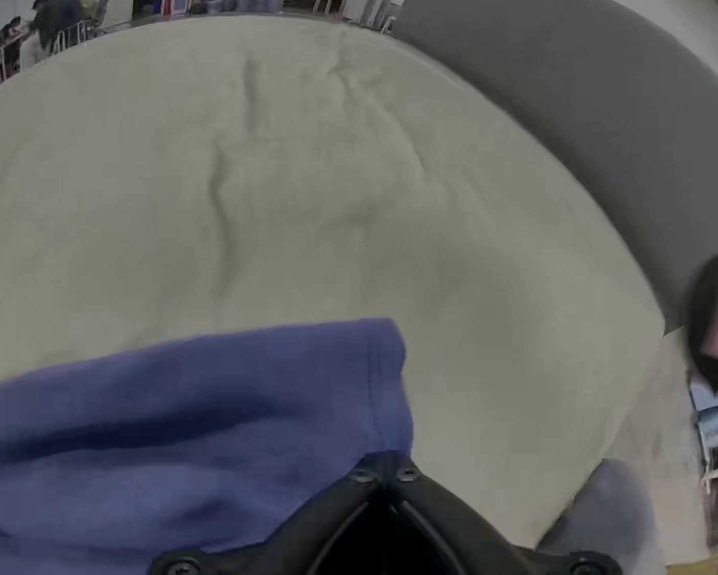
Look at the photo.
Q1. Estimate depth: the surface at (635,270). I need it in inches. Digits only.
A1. 16.6

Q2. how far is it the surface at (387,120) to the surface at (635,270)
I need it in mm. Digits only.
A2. 561

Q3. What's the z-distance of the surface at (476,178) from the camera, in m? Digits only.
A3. 0.337

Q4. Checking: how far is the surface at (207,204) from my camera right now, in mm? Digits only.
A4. 194

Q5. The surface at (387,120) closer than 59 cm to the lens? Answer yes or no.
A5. yes

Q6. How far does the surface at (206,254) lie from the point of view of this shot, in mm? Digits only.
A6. 179

